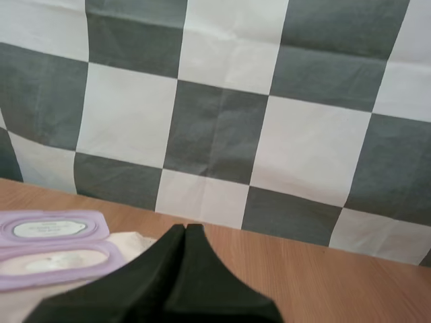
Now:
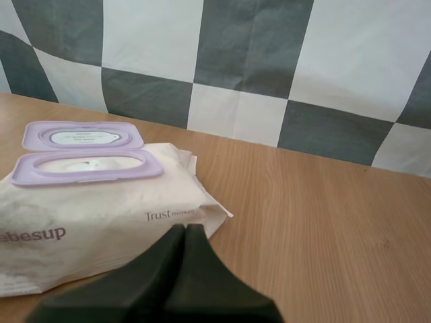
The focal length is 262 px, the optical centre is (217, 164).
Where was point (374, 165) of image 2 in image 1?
[331, 246]
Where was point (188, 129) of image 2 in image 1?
[156, 211]
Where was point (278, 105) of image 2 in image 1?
[241, 191]
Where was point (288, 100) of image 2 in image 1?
[249, 186]
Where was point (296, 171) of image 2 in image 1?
[259, 255]
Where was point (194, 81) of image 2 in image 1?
[164, 167]
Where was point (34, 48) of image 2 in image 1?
[9, 132]
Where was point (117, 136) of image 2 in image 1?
[83, 225]
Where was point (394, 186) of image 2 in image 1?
[350, 267]
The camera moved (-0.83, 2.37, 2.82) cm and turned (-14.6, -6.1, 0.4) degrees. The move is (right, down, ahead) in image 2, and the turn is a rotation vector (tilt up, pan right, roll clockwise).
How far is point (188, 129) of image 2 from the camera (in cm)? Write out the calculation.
Match in image 1: (156, 211)
Lens distortion: small
Corrected for the turn = (156, 211) rotated by (14.6, 6.1, -0.4) degrees = (186, 144)
Disparity in y = 144 - 129 = 15 px
Pixels from centre = 144 - 164 = -20 px
Depth = (focal length * move down - pixels from centre * move ahead) / disparity = (262 * 2.37 - (-20) * 2.82) / 15 = (620.94 - (-56.4)) / 15 = 677.34 / 15 = 45.2 cm
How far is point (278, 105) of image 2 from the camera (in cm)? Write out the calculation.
Match in image 1: (241, 191)
Lens distortion: small
Corrected for the turn = (241, 191) rotated by (14.6, 6.1, -0.4) degrees = (270, 123)
Disparity in y = 123 - 105 = 18 px
Pixels from centre = 123 - 164 = -41 px
Depth = (focal length * move down - pixels from centre * move ahead) / disparity = (262 * 2.37 - (-41) * 2.82) / 18 = (620.94 - (-115.62)) / 18 = 736.56 / 18 = 40.9 cm
